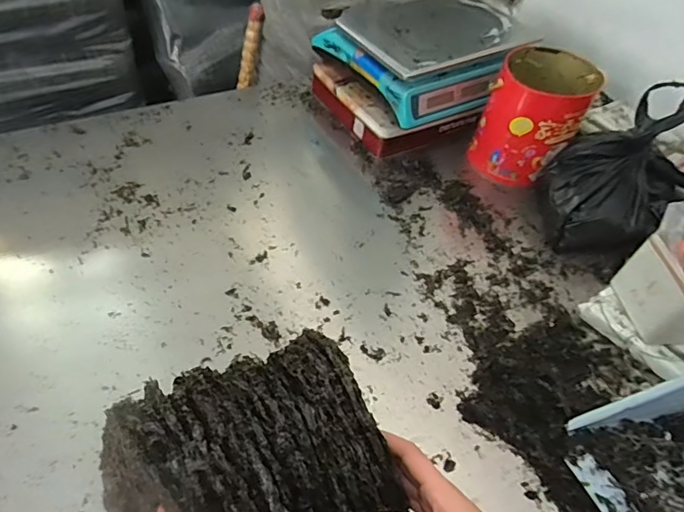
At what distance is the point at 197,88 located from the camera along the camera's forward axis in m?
1.443

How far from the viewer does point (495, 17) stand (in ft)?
3.172

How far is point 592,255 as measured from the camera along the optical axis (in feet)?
2.656

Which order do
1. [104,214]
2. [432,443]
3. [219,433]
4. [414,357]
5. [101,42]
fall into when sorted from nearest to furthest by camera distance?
[219,433]
[432,443]
[414,357]
[104,214]
[101,42]

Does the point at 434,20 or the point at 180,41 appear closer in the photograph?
the point at 434,20

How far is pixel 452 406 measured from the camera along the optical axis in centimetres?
62.1

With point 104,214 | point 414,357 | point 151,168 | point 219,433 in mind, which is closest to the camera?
point 219,433

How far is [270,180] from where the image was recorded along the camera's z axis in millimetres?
868

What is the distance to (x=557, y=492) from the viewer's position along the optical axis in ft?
1.829

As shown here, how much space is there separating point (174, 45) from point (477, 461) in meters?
1.345

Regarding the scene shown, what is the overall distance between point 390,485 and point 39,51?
1.401 meters

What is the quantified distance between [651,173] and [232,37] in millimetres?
1221

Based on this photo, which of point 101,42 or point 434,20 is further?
point 101,42

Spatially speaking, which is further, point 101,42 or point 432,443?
point 101,42

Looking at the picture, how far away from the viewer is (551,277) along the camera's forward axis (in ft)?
2.580

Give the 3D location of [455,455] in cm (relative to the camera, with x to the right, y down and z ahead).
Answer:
(13.5, 23.9, 57.6)

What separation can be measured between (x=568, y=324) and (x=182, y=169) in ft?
2.242

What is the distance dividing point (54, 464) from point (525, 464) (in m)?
0.547

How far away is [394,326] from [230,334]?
23.3cm

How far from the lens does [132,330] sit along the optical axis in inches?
24.85

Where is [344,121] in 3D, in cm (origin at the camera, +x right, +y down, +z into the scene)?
(0.1, -26.8, 99.7)

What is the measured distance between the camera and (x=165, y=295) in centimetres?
67.9

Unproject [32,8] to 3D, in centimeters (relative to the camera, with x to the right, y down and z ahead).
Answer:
(-77.2, -61.4, 117.2)
